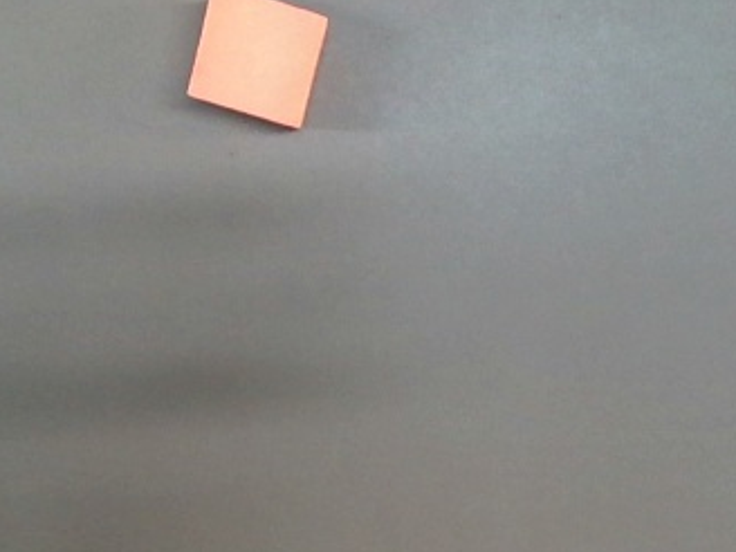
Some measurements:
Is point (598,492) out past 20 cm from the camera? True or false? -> true
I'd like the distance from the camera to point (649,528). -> around 57 cm
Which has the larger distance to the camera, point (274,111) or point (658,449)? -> point (658,449)
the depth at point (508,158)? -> around 53 cm
